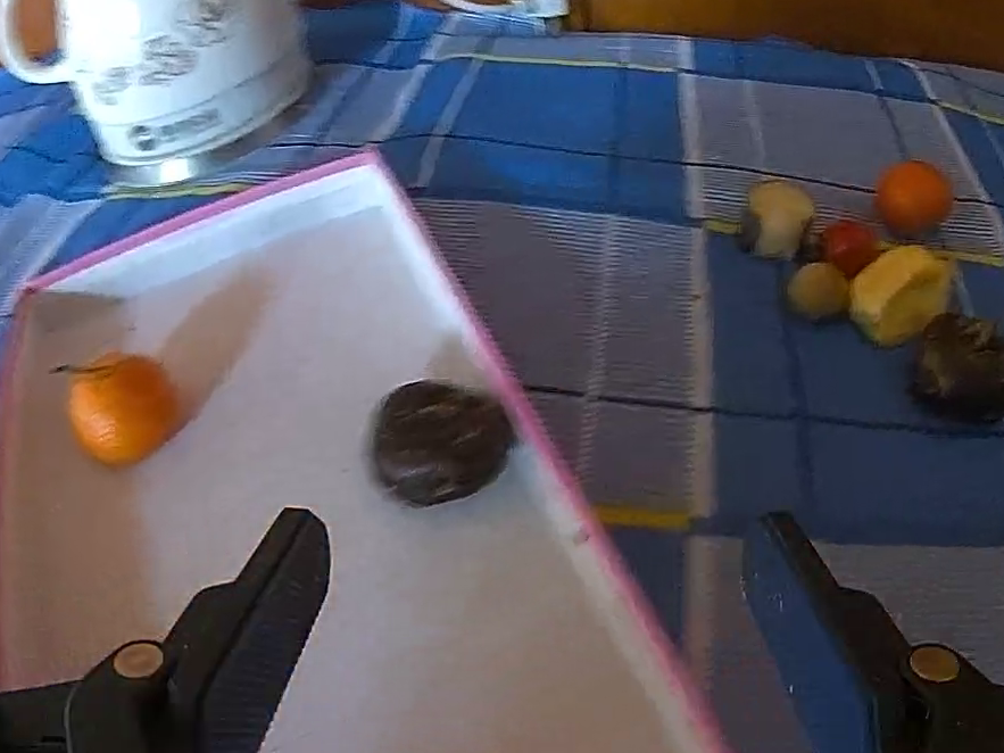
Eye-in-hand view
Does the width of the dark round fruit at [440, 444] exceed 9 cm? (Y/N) N
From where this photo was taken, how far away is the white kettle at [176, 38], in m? about 0.31 m
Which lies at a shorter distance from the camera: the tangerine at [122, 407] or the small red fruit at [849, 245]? the tangerine
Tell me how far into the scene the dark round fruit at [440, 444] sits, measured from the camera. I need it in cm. about 20 cm
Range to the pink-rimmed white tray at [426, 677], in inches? about 7 in
